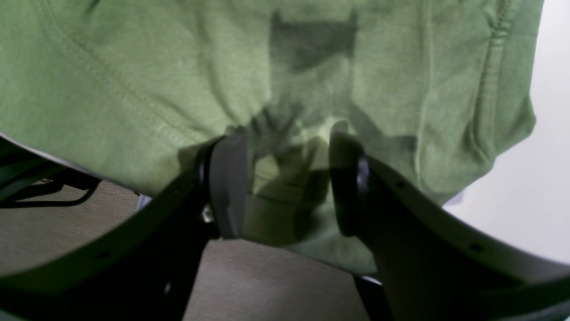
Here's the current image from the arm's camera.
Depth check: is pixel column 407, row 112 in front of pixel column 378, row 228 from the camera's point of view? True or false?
false
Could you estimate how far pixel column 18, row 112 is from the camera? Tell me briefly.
Depth: 0.114m.
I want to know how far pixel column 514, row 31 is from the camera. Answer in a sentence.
I'd say 0.127m.
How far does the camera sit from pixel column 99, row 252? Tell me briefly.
Roughly 0.055m from the viewpoint.
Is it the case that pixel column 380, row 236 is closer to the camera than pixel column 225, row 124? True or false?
true
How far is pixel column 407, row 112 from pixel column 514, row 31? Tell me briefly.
About 0.077m, straight-line.
